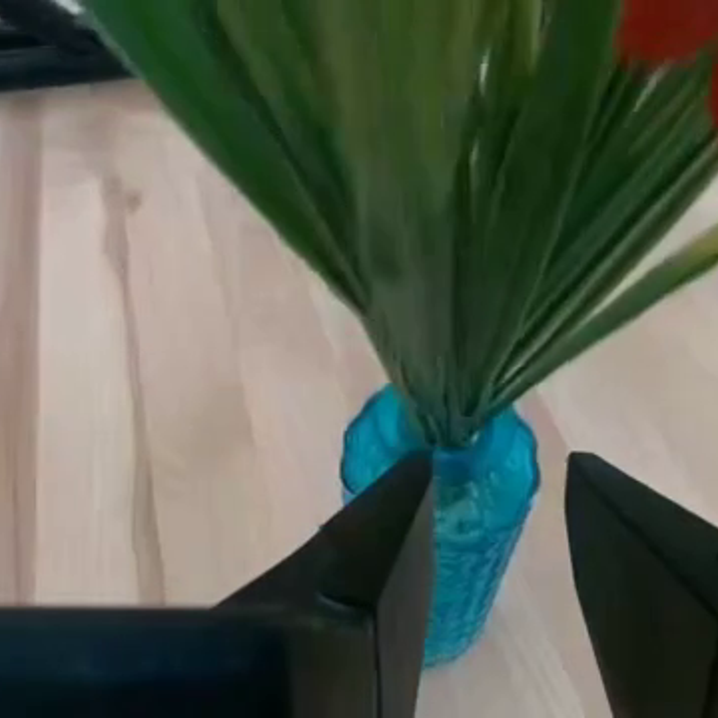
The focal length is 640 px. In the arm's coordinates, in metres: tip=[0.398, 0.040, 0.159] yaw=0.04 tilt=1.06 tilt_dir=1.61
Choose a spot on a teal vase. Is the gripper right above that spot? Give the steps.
Teal vase: pixel (487, 471)
Spot straight below the gripper: (468, 703)
Gap right in the image: about 0.000 m
Gap up in the image: about 0.027 m
Image right, in the arm's axes = (cos(yaw), sin(yaw)) = (cos(0.04), sin(0.04)) = (0.999, 0.040)
Image up, in the arm's axes = (-sin(yaw), cos(yaw)) = (-0.040, 0.999)
Move = gap right * image right + gap up * image up = 0.000 * (0.999, 0.040) + 0.027 * (-0.040, 0.999) = (-0.001, 0.027) m
New position = tip + move = (0.398, 0.040) + (-0.001, 0.027) = (0.397, 0.067) m
Distance to move = sqrt((-0.001)^2 + 0.027^2) = 0.027 m
Lined up (within 0.02 m)? 0.027 >= 0.02, so no
